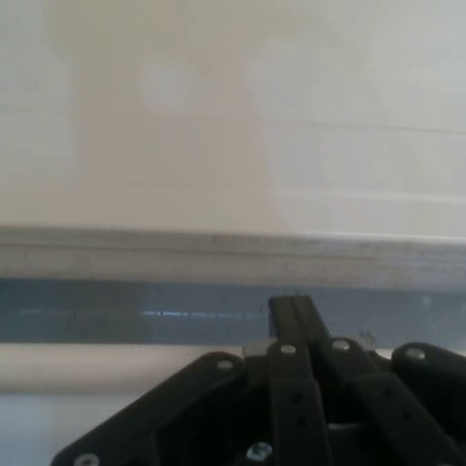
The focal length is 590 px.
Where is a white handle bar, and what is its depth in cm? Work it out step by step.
Location: (23, 367)
Endpoints: (58, 393), (59, 345)
Apparent size = sqrt((59 - 58)^2 + (393 - 345)^2) = 48 px
Physical size: about 1.7 cm
Distance from the camera = focal length * physical size / apparent size = 590 * 1.7 / 48 = 20.9 cm
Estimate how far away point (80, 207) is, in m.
0.223
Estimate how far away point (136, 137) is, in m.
0.239
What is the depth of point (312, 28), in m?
0.275
